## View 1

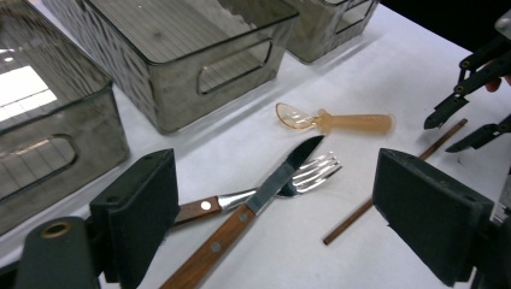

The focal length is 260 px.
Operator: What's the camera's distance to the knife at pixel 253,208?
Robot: 193 millimetres
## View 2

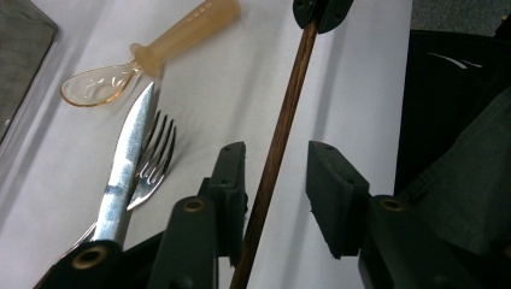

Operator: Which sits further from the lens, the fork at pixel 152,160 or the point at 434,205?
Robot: The point at 434,205
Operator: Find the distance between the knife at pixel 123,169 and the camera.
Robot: 158 millimetres
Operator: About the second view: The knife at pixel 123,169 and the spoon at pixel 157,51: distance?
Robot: 80 millimetres
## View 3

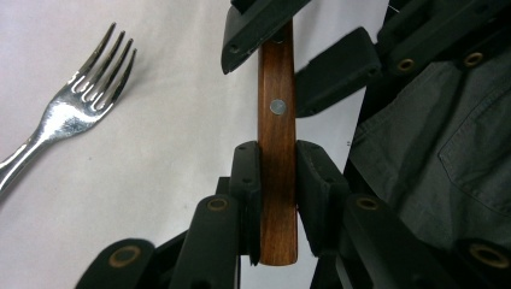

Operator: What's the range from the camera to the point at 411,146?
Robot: 242 millimetres
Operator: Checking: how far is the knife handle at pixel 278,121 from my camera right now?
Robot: 88 millimetres
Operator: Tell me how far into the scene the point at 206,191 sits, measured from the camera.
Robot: 149 millimetres
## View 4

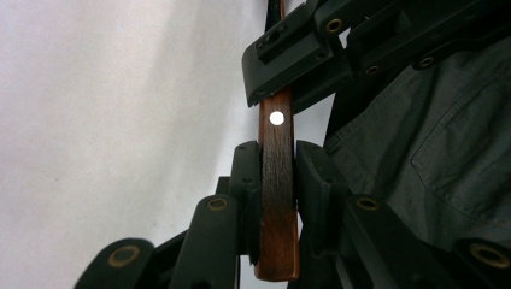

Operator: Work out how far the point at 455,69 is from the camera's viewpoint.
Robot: 251 millimetres
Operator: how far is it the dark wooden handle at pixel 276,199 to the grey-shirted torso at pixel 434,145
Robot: 221 millimetres
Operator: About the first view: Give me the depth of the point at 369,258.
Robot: 195 millimetres
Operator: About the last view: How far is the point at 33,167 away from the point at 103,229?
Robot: 49 millimetres
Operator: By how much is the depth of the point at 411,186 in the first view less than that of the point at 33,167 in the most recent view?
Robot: 58 millimetres
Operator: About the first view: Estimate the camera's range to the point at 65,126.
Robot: 141 millimetres
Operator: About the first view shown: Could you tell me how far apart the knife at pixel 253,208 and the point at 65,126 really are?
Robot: 128 millimetres
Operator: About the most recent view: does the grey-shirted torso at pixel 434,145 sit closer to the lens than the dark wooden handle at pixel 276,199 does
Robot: No
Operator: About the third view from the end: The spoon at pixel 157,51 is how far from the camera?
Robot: 174 millimetres
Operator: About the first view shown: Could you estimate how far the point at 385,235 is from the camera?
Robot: 208 millimetres
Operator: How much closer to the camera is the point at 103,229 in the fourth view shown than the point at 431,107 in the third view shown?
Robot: 102 millimetres
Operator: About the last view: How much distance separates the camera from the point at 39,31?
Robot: 138 millimetres
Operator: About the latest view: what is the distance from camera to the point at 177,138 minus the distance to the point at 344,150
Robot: -92 millimetres
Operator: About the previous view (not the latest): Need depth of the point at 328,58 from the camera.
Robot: 109 millimetres
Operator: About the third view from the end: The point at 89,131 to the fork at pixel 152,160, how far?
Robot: 50 millimetres
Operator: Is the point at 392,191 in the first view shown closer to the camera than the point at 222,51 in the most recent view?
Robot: Yes
